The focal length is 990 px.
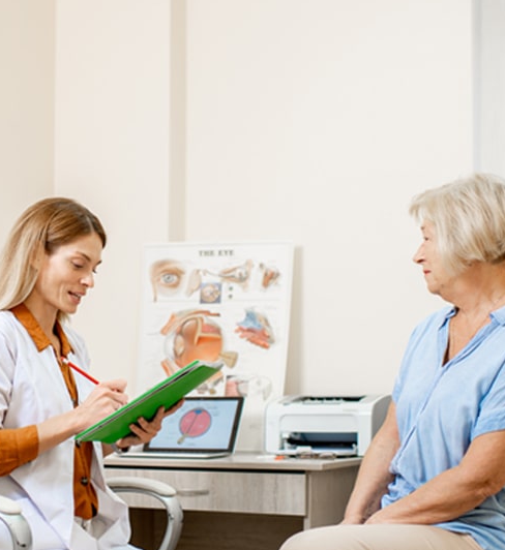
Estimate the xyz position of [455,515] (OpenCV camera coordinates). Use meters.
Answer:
(0.41, 0.49, 2.01)

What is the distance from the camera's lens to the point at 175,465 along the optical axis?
2.99 metres

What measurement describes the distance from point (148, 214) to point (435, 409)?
6.47 feet

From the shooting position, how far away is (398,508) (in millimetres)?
2058

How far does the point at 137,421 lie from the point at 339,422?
3.56ft

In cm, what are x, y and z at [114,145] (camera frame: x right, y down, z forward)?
(-55, -51, 392)

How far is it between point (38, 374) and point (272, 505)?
3.30ft

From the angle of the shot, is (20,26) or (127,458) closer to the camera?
(127,458)

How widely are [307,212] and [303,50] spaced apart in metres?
0.62

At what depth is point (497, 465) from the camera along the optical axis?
1.99 metres

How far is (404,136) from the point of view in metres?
3.56

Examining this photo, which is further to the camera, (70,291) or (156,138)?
(156,138)

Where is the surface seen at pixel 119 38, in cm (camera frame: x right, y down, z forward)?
(-53, -94, 395)

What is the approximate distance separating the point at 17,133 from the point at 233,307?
107 cm

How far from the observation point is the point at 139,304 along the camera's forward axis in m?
3.79

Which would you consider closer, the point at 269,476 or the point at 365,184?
the point at 269,476

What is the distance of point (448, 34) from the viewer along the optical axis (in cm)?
351

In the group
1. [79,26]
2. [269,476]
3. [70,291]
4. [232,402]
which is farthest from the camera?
[79,26]

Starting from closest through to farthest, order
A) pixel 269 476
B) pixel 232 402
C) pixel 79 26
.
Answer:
pixel 269 476
pixel 232 402
pixel 79 26

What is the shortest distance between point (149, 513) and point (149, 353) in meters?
0.59

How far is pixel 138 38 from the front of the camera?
3.92m

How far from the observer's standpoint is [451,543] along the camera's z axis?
197cm

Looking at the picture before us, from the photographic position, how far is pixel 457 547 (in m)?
1.97
